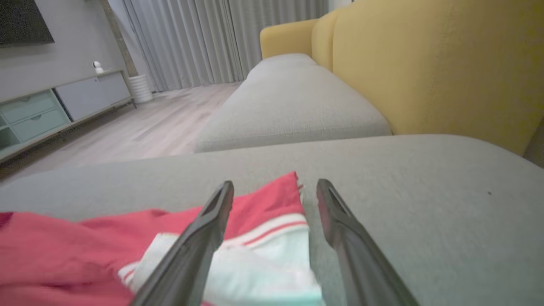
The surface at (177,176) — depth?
0.32 metres
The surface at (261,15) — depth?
2.93 metres
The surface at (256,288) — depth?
0.14 metres
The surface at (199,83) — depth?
3.52 metres
